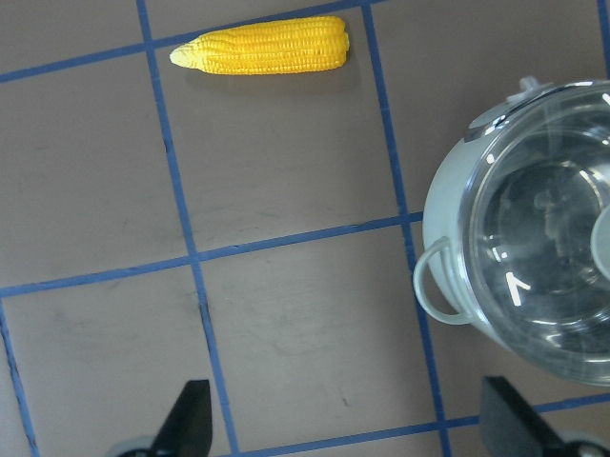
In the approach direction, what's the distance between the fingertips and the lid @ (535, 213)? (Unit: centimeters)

28 cm

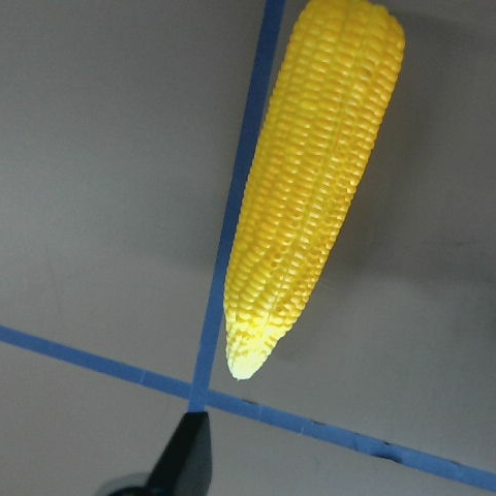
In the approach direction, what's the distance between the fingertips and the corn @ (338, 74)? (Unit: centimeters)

5 cm

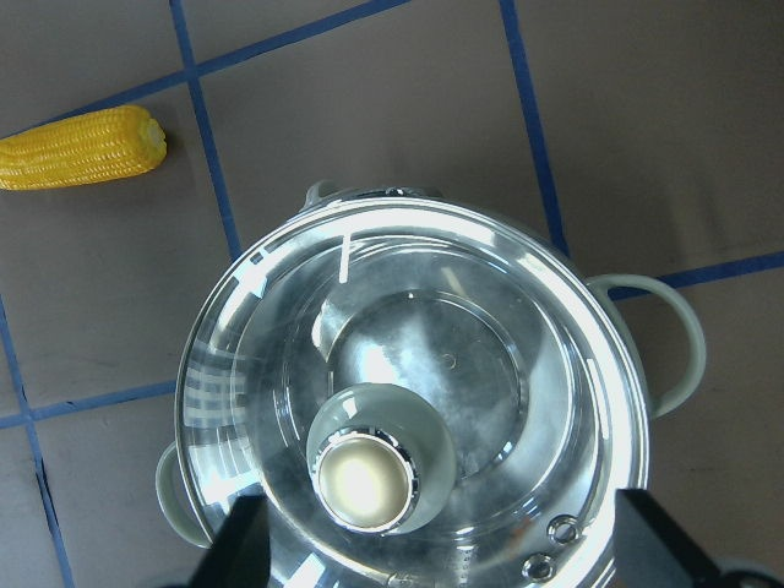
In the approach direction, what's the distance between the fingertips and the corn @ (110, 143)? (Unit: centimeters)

27 cm

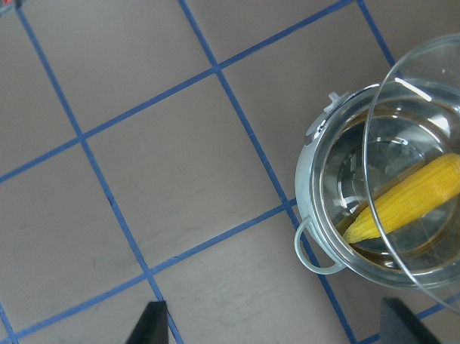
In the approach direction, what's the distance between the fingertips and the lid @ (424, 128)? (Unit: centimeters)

31 cm

